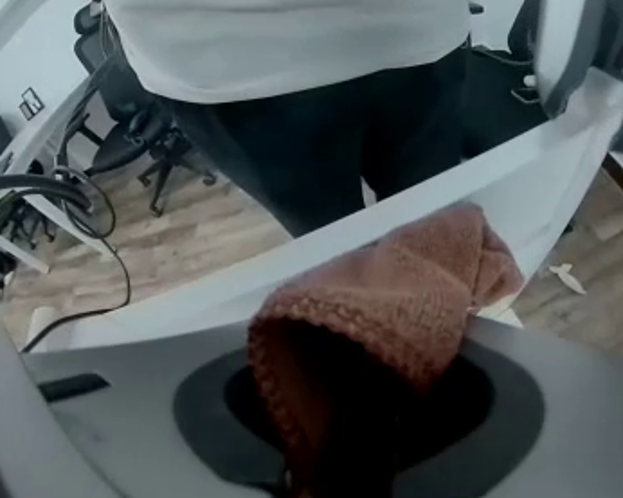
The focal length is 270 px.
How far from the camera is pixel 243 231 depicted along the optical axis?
126.8 cm

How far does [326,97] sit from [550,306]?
0.904 meters

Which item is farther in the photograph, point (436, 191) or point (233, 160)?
point (233, 160)

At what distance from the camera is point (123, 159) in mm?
1142

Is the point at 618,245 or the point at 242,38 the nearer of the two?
the point at 242,38

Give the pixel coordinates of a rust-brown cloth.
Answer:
(389, 299)

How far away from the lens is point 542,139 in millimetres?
88

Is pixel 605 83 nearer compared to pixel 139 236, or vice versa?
pixel 605 83

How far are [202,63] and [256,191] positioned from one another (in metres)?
0.165

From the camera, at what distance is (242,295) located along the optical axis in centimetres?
11.6

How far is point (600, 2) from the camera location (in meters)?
0.031

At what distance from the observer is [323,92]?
0.681 ft

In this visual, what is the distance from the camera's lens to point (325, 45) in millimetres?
166

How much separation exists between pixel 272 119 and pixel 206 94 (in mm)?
62

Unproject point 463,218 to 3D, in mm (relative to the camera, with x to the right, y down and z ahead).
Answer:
(64, -10, 103)

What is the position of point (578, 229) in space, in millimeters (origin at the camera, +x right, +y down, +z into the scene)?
(907, 0, 675)

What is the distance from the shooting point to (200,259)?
128.9cm

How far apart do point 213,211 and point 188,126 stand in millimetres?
1190
